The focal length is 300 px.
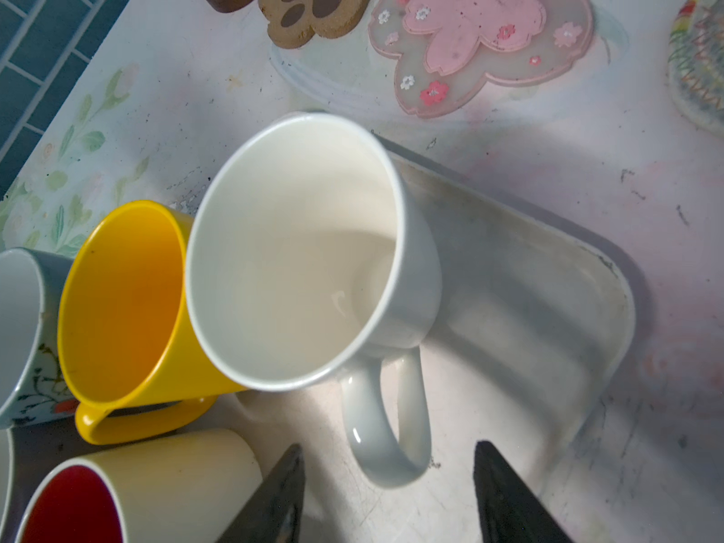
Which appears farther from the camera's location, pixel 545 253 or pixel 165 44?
pixel 165 44

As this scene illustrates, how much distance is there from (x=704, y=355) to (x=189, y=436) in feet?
0.871

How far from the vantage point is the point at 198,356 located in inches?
4.85

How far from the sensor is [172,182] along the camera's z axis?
31.5cm

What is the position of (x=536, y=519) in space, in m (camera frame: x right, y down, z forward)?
(0.037, 0.049, 0.060)

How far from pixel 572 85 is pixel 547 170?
5.0 cm

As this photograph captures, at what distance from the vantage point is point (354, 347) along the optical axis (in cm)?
8.0

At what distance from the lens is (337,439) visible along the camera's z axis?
0.182 metres

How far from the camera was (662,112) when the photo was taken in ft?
0.488

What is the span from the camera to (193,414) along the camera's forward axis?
0.196 meters

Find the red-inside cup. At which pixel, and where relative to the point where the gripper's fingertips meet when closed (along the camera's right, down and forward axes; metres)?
(131, 484), offset (-0.107, 0.034, 0.048)

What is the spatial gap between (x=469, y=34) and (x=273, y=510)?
0.260 m

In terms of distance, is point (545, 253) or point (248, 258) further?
point (545, 253)

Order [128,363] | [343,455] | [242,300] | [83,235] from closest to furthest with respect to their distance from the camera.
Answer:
[242,300]
[128,363]
[343,455]
[83,235]

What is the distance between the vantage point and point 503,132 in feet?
0.598

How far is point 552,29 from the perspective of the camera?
0.601ft

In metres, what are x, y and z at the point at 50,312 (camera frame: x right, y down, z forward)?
(-0.140, 0.018, 0.149)

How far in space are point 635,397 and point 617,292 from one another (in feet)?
0.148
